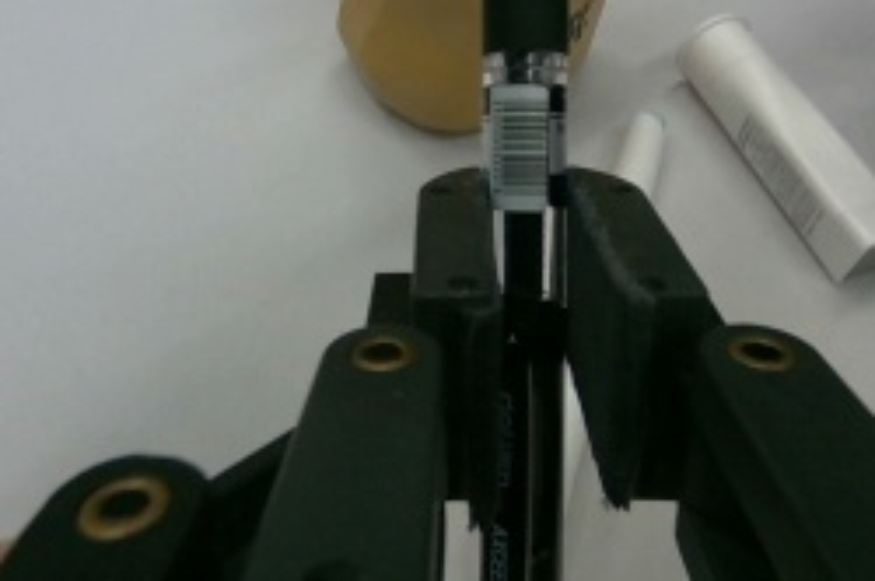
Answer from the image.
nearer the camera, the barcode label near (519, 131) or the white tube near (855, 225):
the barcode label
